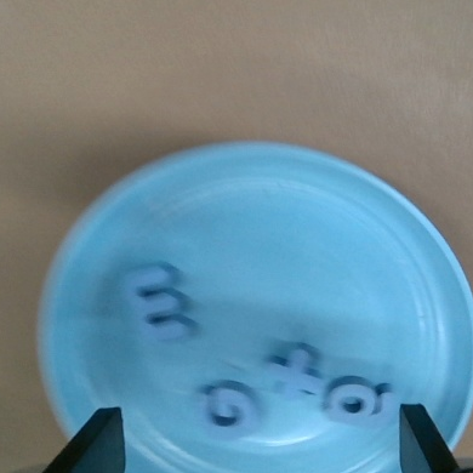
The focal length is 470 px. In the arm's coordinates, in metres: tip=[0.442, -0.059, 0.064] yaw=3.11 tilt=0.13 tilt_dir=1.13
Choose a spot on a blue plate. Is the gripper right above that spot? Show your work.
Blue plate: at (250, 296)
Going straight down, the gripper lands at: (276, 336)
Offset right in the image: about -0.013 m
Offset up in the image: about 0.021 m
Image right, in the arm's axes = (cos(yaw), sin(yaw)) = (cos(3.11), sin(3.11)) = (-1.000, 0.032)
Image up, in the arm's axes = (-sin(yaw), cos(yaw)) = (-0.032, -1.000)
Move = offset right * image right + offset up * image up = -0.013 * (-1.000, 0.032) + 0.021 * (-0.032, -1.000) = (0.012, -0.021) m
Goal = tip + move = (0.442, -0.059) + (0.012, -0.021) = (0.454, -0.080) m
Distance to move = sqrt(0.012^2 + (-0.021)^2) = 0.024 m
Lined up (within 0.02 m)? 0.024 >= 0.02, so no
